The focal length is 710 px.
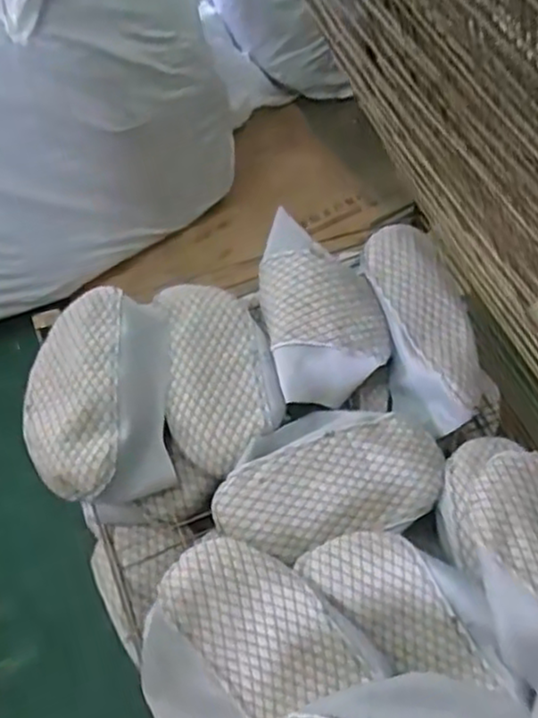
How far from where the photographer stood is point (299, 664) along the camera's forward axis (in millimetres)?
817

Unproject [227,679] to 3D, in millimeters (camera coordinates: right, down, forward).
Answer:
(-48, 372, 817)

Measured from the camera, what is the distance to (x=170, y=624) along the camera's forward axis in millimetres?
837

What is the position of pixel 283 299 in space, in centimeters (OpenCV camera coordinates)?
(2.1, -8.6, 103.6)

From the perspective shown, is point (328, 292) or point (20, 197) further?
point (20, 197)

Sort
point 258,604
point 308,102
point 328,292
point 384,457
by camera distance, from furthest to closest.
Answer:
point 308,102
point 328,292
point 384,457
point 258,604

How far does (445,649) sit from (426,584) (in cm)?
7.9

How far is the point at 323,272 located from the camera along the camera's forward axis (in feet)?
3.410

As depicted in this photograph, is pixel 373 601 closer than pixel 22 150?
Yes

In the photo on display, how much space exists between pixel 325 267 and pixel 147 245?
0.915 m

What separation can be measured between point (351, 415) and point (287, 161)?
115.8 cm

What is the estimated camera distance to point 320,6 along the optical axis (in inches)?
33.33

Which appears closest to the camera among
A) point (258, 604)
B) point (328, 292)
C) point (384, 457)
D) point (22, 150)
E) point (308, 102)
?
point (258, 604)

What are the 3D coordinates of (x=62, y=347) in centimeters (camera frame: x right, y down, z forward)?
(-29.0, -1.5, 100.8)

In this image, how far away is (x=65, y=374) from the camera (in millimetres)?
985

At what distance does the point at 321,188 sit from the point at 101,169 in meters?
0.590

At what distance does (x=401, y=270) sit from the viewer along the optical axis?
107.7 cm

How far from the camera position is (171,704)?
2.632 feet

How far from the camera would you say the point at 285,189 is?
194.0 centimetres

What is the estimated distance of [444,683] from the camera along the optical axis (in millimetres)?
785

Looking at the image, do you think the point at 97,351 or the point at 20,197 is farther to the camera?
the point at 20,197

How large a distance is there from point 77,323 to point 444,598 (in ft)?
2.029

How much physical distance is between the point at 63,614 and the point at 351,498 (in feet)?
2.754
